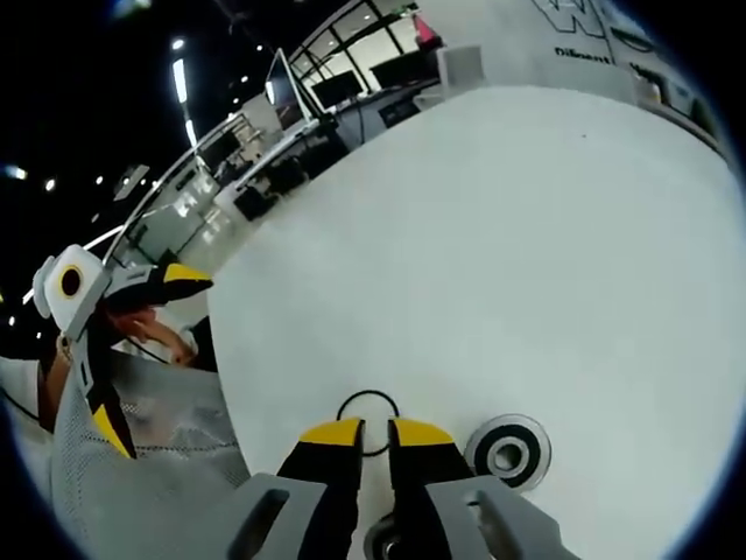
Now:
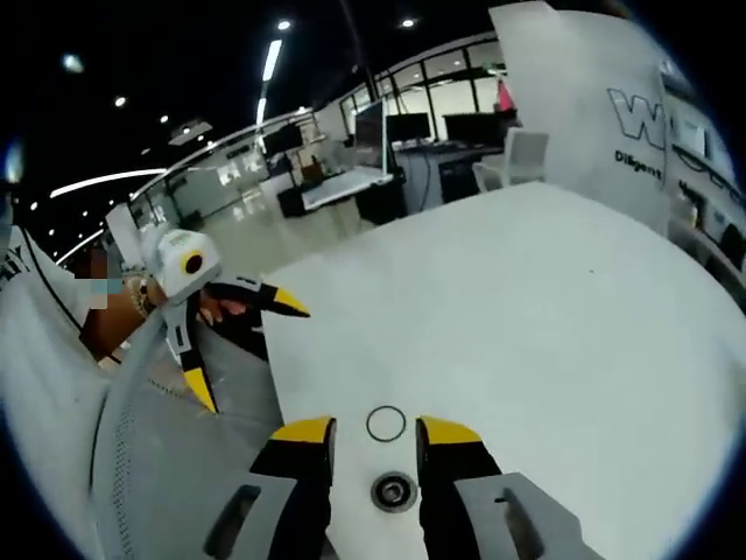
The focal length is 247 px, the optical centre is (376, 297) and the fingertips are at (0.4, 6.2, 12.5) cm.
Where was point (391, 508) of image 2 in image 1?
out of view
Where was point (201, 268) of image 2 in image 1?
[82, 285]
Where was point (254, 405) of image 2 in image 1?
[210, 429]
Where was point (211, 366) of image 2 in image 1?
[133, 398]
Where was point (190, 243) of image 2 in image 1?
[62, 259]
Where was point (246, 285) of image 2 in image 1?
[137, 280]
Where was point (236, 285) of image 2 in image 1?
[127, 286]
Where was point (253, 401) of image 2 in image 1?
[208, 425]
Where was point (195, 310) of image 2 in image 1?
[112, 340]
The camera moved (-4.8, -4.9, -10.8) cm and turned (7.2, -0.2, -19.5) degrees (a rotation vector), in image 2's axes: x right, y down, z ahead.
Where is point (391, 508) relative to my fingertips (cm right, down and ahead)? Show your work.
Same point in image 1: out of view, so can't triangulate
Depth ~ 15.7 cm
Right of the camera ~ 1.3 cm
Down from the camera ~ 18.4 cm
Offset = (right, down, depth) - fingertips = (1.3, 18.4, 15.7) - (0.4, 6.2, 12.5) = (0.9, 12.2, 3.2) cm
Between the fingers? no
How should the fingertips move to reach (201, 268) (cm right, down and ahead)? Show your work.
Same point in image 1: (82, 285)
Lens distortion: too large to triangulate
Depth ~ 20.9 cm
Right of the camera ~ -18.3 cm
Down from the camera ~ -3.0 cm
Offset = (right, down, depth) - fingertips = (-18.3, -3.0, 20.9) - (0.4, 6.2, 12.5) = (-18.7, -9.2, 8.4) cm
Between the fingers? no
